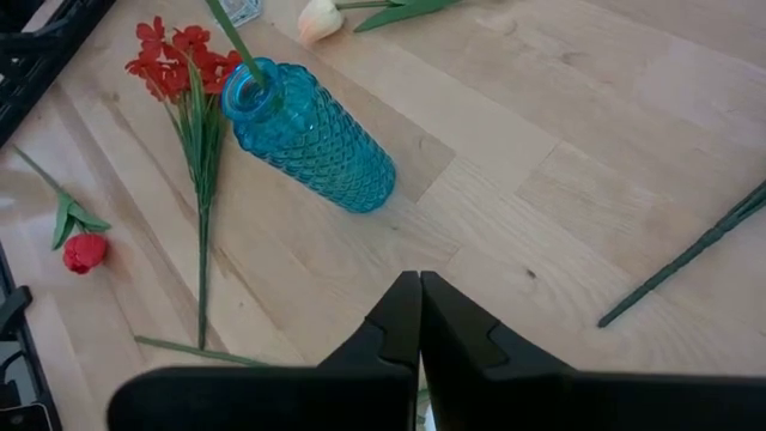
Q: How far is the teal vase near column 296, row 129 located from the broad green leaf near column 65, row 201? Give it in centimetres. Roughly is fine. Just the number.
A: 41
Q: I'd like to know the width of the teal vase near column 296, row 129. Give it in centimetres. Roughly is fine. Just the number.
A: 5
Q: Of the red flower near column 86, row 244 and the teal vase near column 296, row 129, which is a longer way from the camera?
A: red flower
